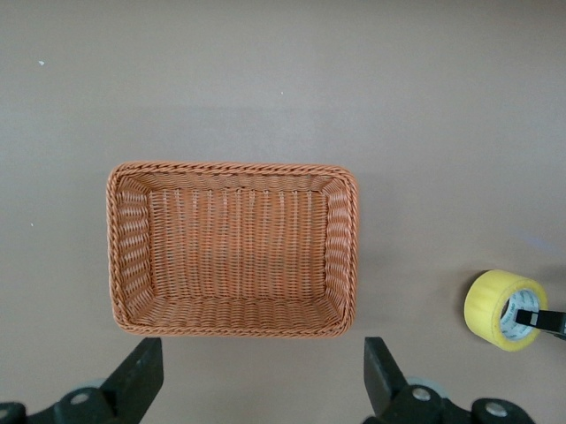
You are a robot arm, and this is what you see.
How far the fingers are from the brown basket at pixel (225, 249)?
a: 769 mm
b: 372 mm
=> b
